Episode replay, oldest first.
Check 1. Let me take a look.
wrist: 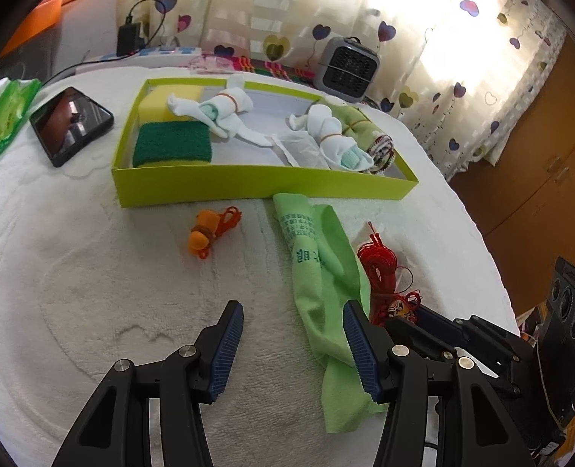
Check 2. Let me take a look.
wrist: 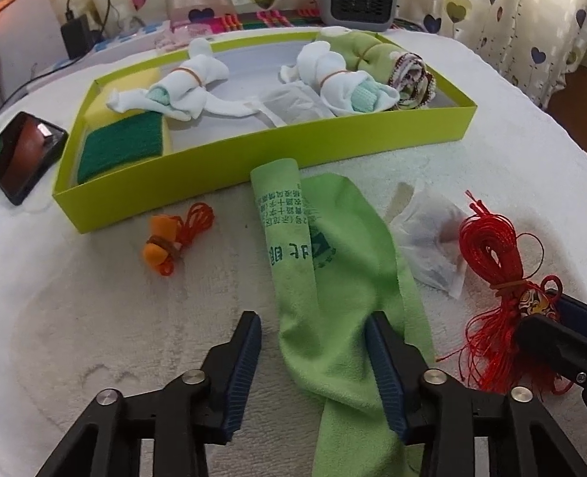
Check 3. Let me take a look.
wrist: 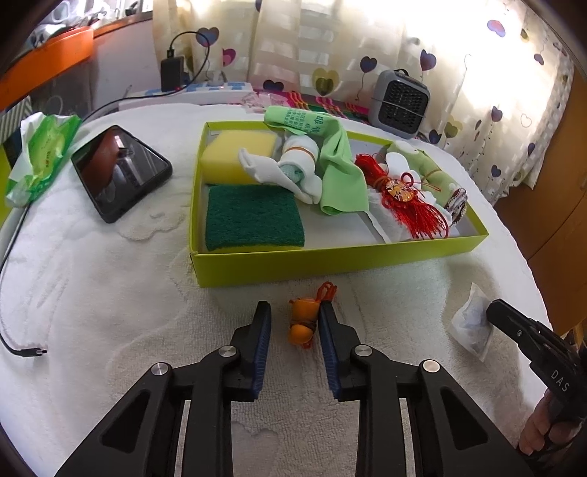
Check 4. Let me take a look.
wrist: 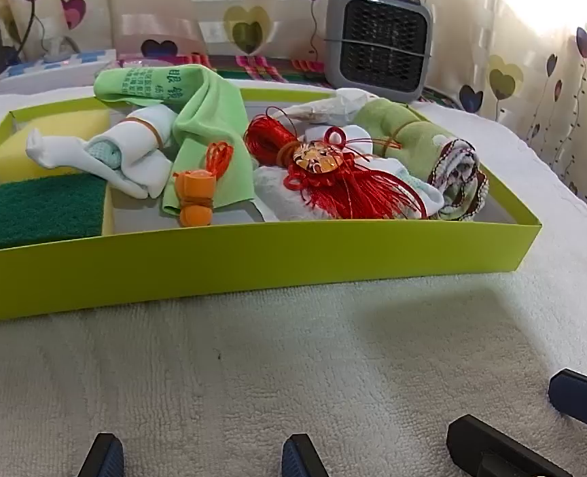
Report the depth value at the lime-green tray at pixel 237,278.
~155 millimetres.

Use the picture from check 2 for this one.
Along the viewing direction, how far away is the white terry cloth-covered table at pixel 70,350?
~110 millimetres.

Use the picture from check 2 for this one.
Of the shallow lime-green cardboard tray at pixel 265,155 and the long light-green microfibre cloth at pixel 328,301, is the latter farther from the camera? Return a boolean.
False

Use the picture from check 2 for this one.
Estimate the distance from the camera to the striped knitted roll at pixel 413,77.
~182 millimetres.

